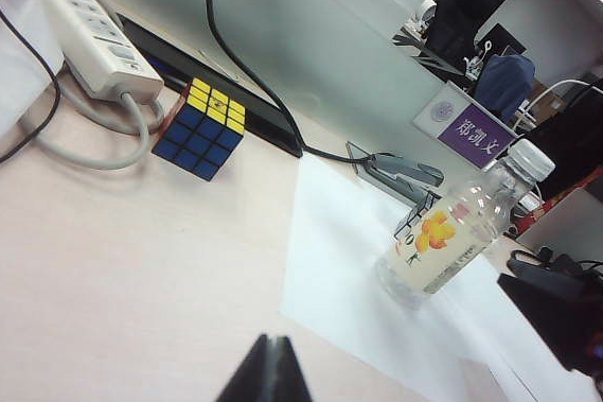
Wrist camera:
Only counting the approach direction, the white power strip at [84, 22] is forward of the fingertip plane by 36 centimeters.
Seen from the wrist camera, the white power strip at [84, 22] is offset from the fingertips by 20 centimeters left.
